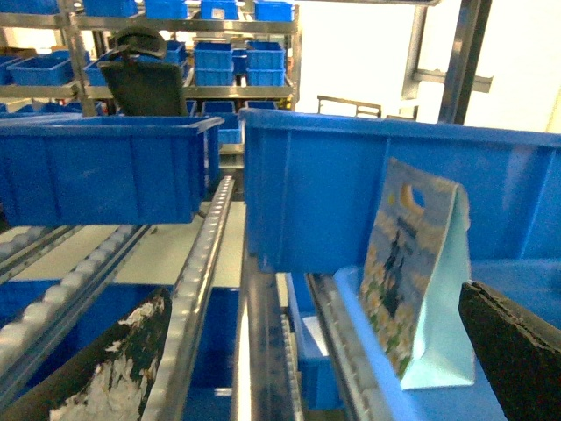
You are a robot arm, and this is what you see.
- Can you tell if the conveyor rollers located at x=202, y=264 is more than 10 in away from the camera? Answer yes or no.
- Yes
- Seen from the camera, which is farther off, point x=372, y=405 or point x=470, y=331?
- Point x=372, y=405
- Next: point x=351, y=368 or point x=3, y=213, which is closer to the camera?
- Point x=351, y=368
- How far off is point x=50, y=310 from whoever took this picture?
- 14.6 in
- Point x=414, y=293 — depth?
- 9.9 in
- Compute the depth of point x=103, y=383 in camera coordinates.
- 2.6 in
